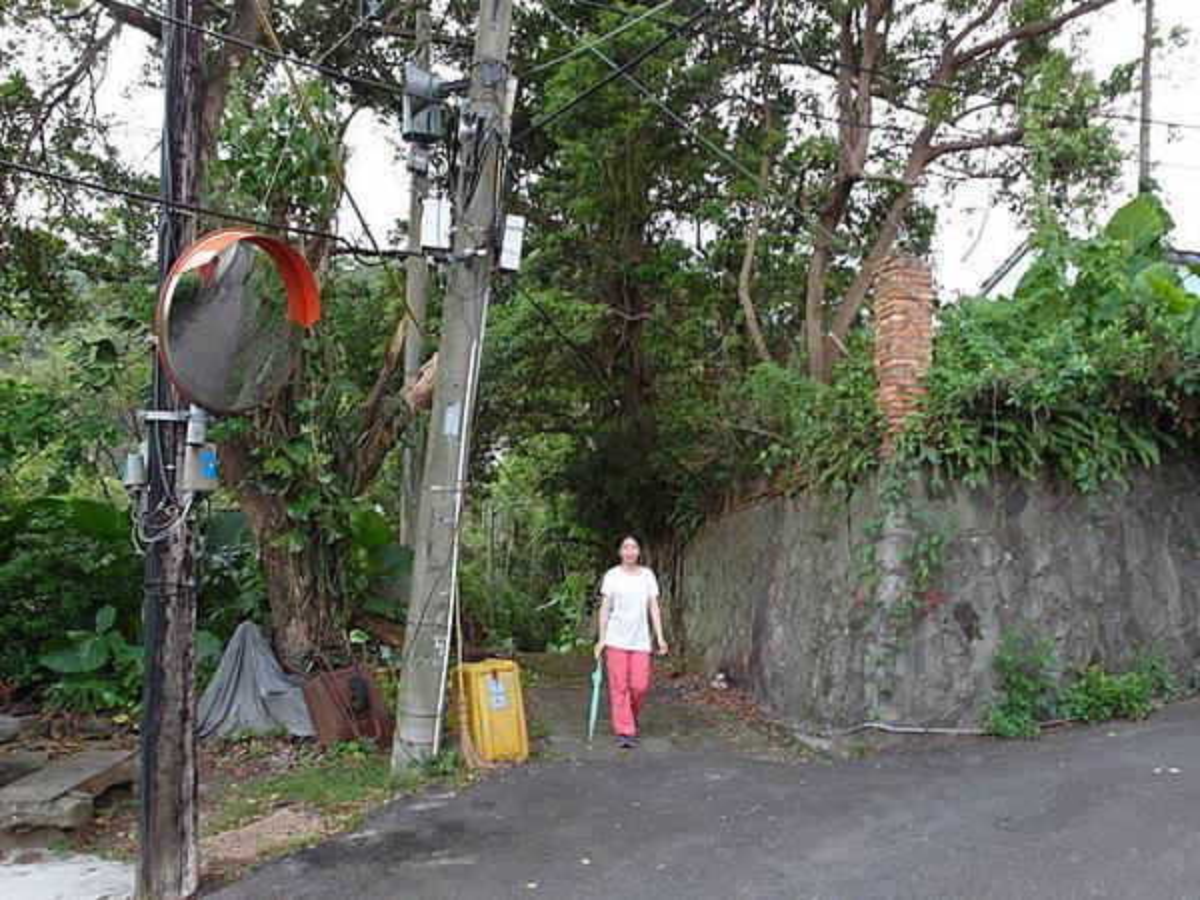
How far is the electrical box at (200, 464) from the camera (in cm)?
513.7
